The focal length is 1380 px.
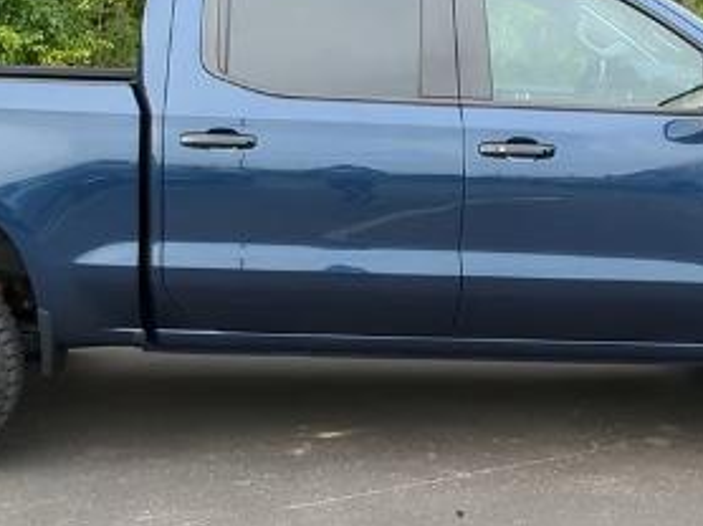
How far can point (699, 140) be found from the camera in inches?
185

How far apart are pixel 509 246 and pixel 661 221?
1.72ft

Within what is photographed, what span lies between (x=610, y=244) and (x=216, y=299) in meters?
1.38

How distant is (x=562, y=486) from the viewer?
4.81m

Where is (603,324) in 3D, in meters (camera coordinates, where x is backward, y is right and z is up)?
(-4.83, 0.88, -0.22)

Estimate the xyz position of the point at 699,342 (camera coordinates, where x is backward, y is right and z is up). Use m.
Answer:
(-4.88, 1.23, -0.28)

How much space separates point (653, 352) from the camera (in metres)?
4.90

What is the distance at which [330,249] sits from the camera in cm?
474

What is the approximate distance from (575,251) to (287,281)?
100 centimetres

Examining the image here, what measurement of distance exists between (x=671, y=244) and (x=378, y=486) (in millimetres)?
1311

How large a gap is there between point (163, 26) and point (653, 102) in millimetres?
1738

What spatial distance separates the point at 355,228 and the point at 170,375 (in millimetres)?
1768

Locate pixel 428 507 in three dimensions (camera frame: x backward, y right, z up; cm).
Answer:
(-460, 26, -81)

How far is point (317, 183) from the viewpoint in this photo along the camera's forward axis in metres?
4.68

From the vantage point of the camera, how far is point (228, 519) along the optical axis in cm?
449

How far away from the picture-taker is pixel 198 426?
5.44 meters

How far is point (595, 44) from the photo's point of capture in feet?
15.8

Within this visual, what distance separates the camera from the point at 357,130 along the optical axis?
15.4 feet
